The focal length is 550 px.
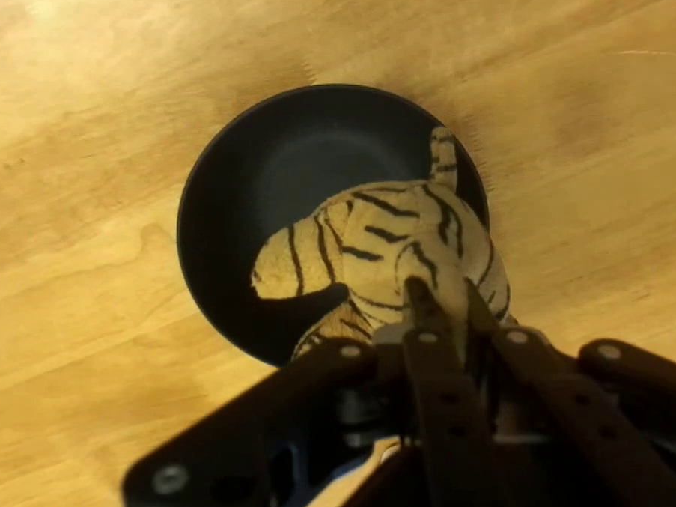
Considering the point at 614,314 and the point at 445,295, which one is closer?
the point at 445,295

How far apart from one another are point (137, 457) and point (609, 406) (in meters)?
0.427

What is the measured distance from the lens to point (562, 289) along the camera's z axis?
1.284 ft

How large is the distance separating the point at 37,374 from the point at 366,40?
1.094 ft

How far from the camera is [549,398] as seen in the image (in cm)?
9.7

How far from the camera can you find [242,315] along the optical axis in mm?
337

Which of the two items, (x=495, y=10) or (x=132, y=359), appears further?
(x=132, y=359)

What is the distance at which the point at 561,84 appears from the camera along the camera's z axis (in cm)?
33.7

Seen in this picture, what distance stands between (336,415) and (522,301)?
306 millimetres

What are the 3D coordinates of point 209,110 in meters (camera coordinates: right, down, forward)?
(-0.078, -0.088, 0.337)

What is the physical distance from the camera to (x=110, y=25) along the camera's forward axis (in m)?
0.318

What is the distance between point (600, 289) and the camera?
0.392 metres

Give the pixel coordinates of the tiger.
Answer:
(380,225)

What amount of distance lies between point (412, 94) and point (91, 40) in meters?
0.192

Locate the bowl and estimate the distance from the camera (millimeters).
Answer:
(230, 172), 321 millimeters

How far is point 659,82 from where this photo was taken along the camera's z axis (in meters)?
0.338

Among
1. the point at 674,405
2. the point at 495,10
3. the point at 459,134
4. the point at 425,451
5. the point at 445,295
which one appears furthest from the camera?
the point at 459,134

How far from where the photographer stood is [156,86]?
331mm

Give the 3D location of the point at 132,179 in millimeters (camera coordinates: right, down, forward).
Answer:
(-132, -48, 353)
